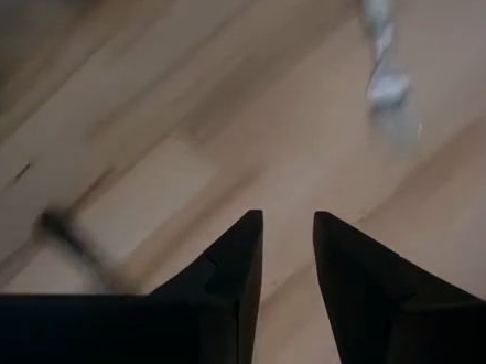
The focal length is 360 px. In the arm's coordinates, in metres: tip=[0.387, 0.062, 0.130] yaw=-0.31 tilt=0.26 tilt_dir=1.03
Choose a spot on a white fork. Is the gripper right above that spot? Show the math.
White fork: at (381, 61)
Spot straight below the gripper: (264, 177)
Gap right in the picture ≈ 0.079 m
Gap up in the picture ≈ 0.079 m
Picture right, in the arm's axes = (cos(yaw), sin(yaw)) = (cos(-0.31), sin(-0.31)) = (0.952, -0.305)
Picture up, in the arm's axes = (-sin(yaw), cos(yaw)) = (0.305, 0.952)
Move = gap right × picture right + gap up × picture up = 0.079 × (0.952, -0.305) + 0.079 × (0.305, 0.952) = (0.099, 0.051) m
New position = tip + move = (0.387, 0.062) + (0.099, 0.051) = (0.486, 0.113) m
Distance to move = √(0.099² + 0.051²) = 0.111 m
Lined up (within 0.02 m)? 0.111 ≥ 0.02, so no
